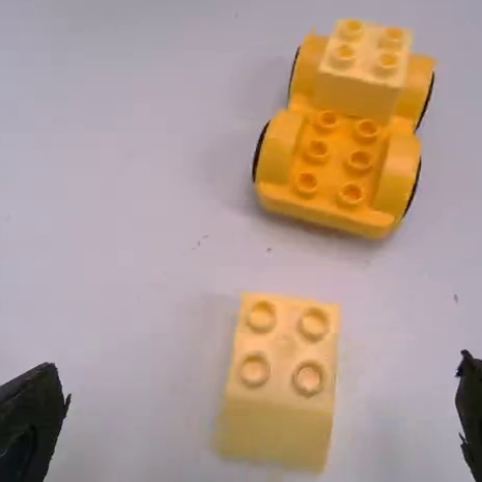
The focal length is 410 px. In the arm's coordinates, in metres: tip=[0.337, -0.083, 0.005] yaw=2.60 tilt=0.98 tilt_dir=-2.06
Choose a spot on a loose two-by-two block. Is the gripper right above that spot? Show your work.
Loose two-by-two block: at (281, 383)
Where the gripper would land: (267, 399)
Error right in the image ≈ 0.004 m
Error up in the image ≈ 0.005 m
Image right, in the arm's axes = (cos(yaw), sin(yaw)) = (cos(2.60), sin(2.60)) = (-0.857, 0.516)
Image up, in the arm's axes = (-sin(yaw), cos(yaw)) = (-0.516, -0.857)
Move = error right × image right + error up × image up = 0.004 × (-0.857, 0.516) + 0.005 × (-0.516, -0.857) = (-0.006, -0.002) m
Target = tip + move = (0.337, -0.083) + (-0.006, -0.002) = (0.331, -0.085) m
Length of the move = √((-0.006)² + (-0.002)²) = 0.006 m
Lined up (within 0.02 m)? 0.006 < 0.02, so yes
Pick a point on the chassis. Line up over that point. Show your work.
Chassis: at (338, 161)
Where the gripper would land: (267, 399)
Error right in the image ≈ 0.028 m
Error up in the image ≈ 0.085 m
Image right, in the arm's axes = (cos(yaw), sin(yaw)) = (cos(2.60), sin(2.60)) = (-0.857, 0.516)
Image up, in the arm's axes = (-sin(yaw), cos(yaw)) = (-0.516, -0.857)
Move = error right × image right + error up × image up = 0.028 × (-0.857, 0.516) + 0.085 × (-0.516, -0.857) = (-0.068, -0.058) m
Target = tip + move = (0.337, -0.083) + (-0.068, -0.058) = (0.269, -0.141) m
Length of the move = √((-0.068)² + (-0.058)²) = 0.089 m
Lined up already (within 0.02 m)? 0.089 ≥ 0.02, so no
